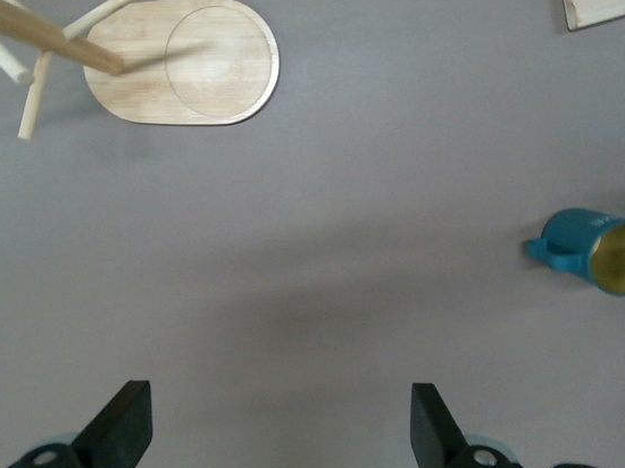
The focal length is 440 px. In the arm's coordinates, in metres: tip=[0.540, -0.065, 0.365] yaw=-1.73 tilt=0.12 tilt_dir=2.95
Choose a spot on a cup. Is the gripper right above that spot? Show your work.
Cup: pixel (591, 244)
Where the gripper would land: (302, 213)
Gap right in the picture ≈ 0.292 m
Gap up in the picture ≈ -0.022 m
Picture right, in the arm's axes = (cos(yaw), sin(yaw)) = (cos(-1.73), sin(-1.73)) = (-0.159, -0.987)
Picture up, in the arm's axes = (-sin(yaw), cos(yaw)) = (0.987, -0.159)
Move = gap right × picture right + gap up × picture up = 0.292 × (-0.159, -0.987) + (-0.022) × (0.987, -0.159) = (-0.068, -0.285) m
Goal = tip + move = (0.540, -0.065) + (-0.068, -0.285) = (0.472, -0.350) m
Length of the move = √((-0.068)² + (-0.285)²) = 0.293 m
Lined up (within 0.02 m)? 0.293 ≥ 0.02, so no
